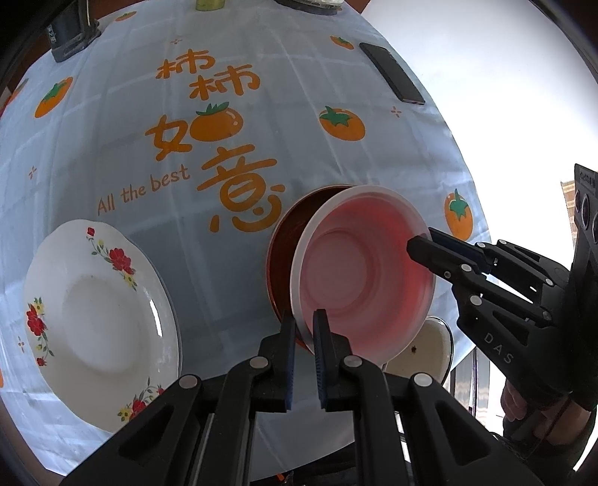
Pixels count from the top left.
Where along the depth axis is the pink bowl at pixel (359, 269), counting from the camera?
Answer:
0.186 m
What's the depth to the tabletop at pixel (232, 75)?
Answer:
0.206 m
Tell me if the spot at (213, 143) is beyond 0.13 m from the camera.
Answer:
yes
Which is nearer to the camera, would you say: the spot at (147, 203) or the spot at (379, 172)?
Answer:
the spot at (147, 203)
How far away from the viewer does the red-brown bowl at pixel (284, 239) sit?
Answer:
0.144 m
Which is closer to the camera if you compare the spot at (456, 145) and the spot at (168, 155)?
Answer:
the spot at (168, 155)
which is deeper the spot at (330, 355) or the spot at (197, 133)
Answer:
the spot at (197, 133)
